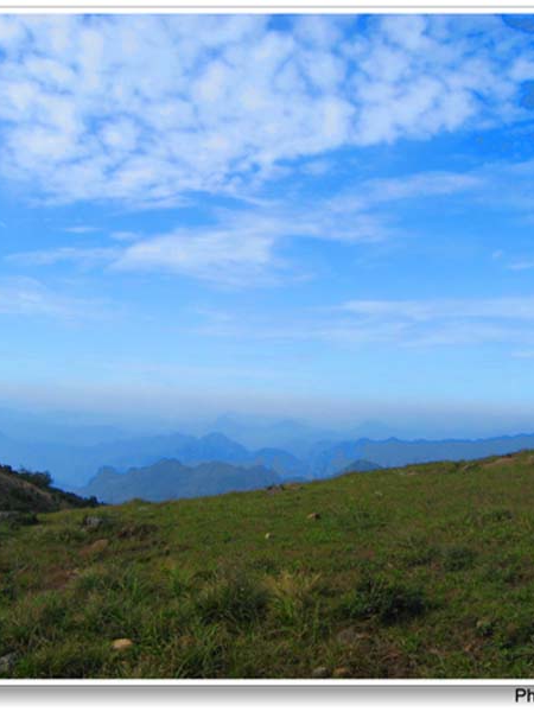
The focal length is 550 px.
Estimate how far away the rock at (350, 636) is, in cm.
651.0
